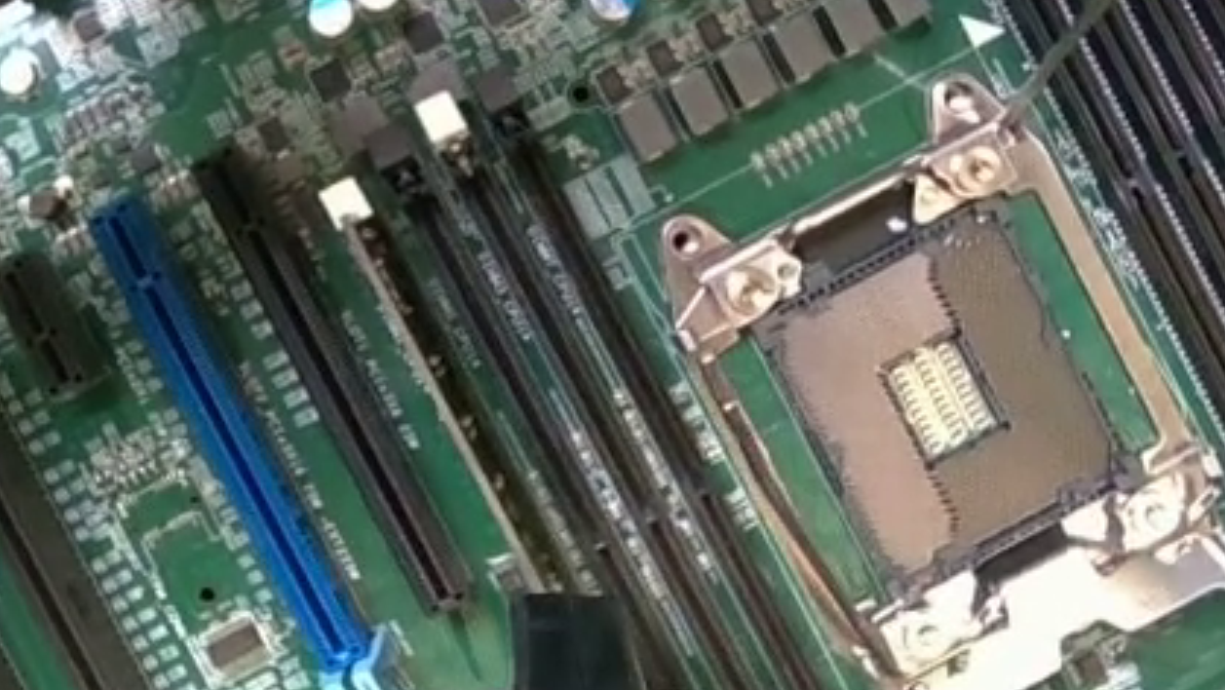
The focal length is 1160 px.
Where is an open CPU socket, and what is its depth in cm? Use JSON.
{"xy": [954, 396], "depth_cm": 21.1}
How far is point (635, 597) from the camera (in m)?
0.206
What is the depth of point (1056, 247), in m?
0.211
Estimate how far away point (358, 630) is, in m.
0.201
